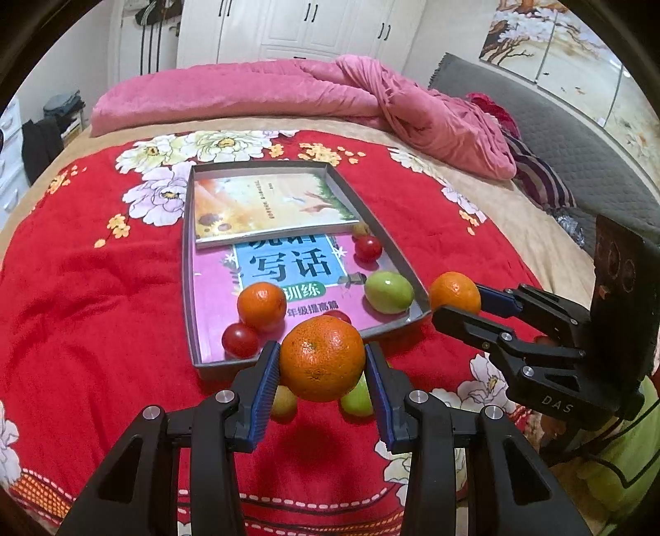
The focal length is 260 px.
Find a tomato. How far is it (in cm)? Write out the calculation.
Position in the image: (367, 246)
Endpoints: (355, 249), (382, 249)
Size in the image = 382 - 355 = 27 px
Actual size ~ 3.2 cm
Distance from the camera = focal length * actual size / size in the image = 260 * 3.2 / 27 = 30.8 cm
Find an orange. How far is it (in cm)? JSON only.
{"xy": [321, 354], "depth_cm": 10.5}
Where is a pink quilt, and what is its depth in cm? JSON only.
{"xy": [351, 88], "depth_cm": 65.8}
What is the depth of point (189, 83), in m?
0.493
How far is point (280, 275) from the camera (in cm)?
25.8
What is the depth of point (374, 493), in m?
0.151
